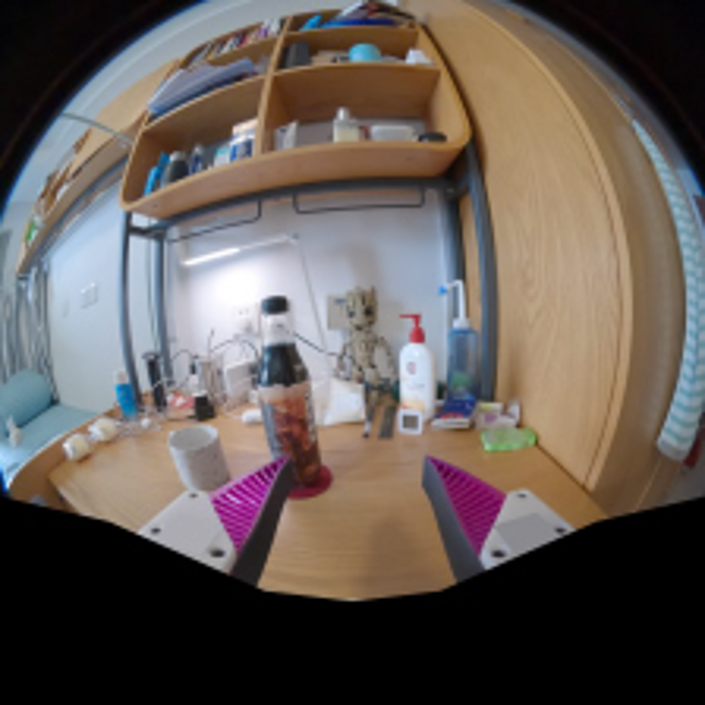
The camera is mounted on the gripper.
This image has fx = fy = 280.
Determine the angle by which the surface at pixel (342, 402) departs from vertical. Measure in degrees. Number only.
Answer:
23
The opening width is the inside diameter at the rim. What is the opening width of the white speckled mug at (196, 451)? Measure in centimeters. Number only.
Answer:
7.8
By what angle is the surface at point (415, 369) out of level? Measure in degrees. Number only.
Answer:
86
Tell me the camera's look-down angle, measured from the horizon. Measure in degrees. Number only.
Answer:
12
